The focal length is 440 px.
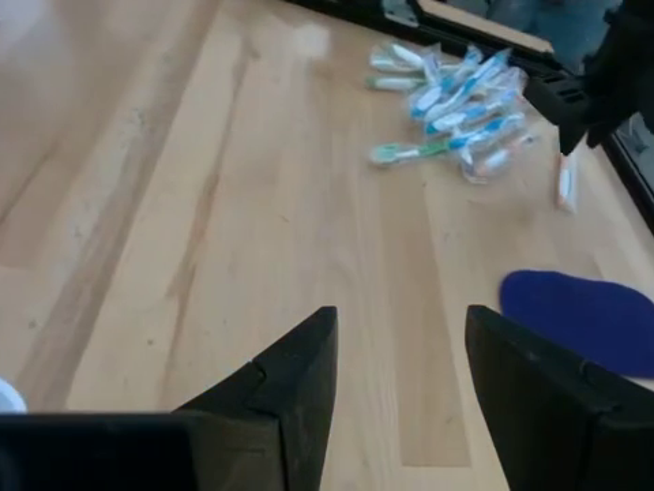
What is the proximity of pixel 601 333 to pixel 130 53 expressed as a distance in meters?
0.499

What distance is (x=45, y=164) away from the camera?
324mm

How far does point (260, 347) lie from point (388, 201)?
18.5cm

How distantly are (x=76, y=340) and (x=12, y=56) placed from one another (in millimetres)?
271

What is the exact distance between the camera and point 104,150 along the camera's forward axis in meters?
0.345

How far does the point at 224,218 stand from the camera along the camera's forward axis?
33.6 centimetres

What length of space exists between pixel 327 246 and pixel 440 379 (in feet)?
0.427

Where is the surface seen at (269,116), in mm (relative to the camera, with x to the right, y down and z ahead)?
(-55, -123, 426)

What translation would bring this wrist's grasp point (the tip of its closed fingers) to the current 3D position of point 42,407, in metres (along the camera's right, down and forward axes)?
(-0.162, 0.063, 0.123)

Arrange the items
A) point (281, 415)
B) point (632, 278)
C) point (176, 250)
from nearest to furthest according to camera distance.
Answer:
1. point (281, 415)
2. point (176, 250)
3. point (632, 278)

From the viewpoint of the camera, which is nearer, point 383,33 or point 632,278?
point 632,278

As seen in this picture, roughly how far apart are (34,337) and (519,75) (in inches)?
24.09

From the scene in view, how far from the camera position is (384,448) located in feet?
0.859

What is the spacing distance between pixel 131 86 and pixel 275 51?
0.173 metres

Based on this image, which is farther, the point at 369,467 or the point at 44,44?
the point at 44,44

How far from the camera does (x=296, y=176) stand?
0.385 m

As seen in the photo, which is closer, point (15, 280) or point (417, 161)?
point (15, 280)

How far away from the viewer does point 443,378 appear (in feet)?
0.987

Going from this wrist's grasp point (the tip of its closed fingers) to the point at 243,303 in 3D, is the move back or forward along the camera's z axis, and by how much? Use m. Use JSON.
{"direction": "forward", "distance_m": 0.189}

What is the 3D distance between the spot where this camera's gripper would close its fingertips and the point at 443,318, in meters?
0.239

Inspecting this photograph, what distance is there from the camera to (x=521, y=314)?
0.353 metres

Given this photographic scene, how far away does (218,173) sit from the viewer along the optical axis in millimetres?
363

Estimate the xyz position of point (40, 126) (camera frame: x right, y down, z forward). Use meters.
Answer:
(-0.215, -0.090, 0.343)

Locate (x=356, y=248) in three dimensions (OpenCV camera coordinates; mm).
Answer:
(24, 3, 353)

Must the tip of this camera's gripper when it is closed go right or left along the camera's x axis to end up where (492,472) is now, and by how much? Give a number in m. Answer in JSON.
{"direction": "right", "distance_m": 0.086}

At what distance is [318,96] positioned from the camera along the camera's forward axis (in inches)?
18.47

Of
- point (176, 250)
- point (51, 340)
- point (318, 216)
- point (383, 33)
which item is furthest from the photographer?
point (383, 33)
